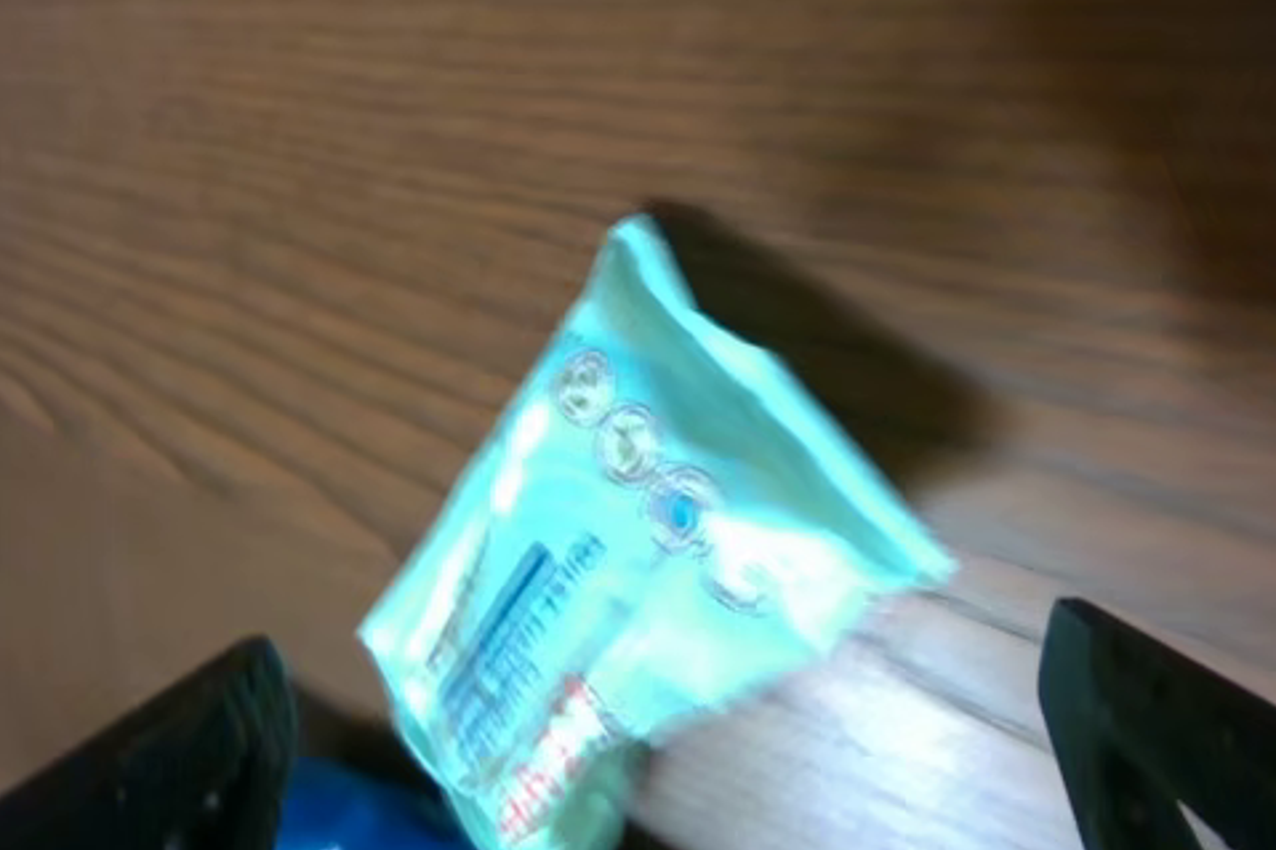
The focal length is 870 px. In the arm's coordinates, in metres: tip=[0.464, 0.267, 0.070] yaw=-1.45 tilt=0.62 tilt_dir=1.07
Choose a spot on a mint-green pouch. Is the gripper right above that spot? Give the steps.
Mint-green pouch: at (669, 539)
Where the gripper would land: (798, 577)
Error right in the image ~ -0.022 m
Error up in the image ~ 0.003 m
Image right, in the arm's axes = (cos(yaw), sin(yaw)) = (cos(-1.45), sin(-1.45)) = (0.121, -0.993)
Image up, in the arm's axes = (-sin(yaw), cos(yaw)) = (0.993, 0.121)
Move = error right * image right + error up * image up = -0.022 * (0.121, -0.993) + 0.003 * (0.993, 0.121) = (0.000, 0.022) m
New position = tip + move = (0.464, 0.267) + (0.000, 0.022) = (0.464, 0.289) m
Length of the move = sqrt(0.000**2 + 0.022**2) = 0.022 m
Lined up (within 0.02 m)? 0.022 >= 0.02, so no
